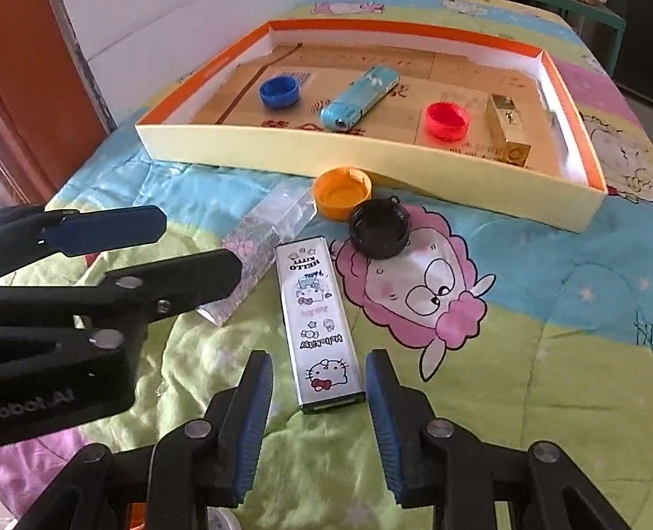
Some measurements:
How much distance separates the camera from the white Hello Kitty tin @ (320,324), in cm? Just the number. 14.2
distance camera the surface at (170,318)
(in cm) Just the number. 16.2
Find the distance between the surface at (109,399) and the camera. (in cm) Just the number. 6.6
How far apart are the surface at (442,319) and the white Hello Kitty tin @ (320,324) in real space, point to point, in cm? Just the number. 5.3
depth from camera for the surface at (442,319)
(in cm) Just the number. 14.9
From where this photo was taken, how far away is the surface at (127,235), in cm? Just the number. 15.1
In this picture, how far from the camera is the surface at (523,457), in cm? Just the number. 7.0
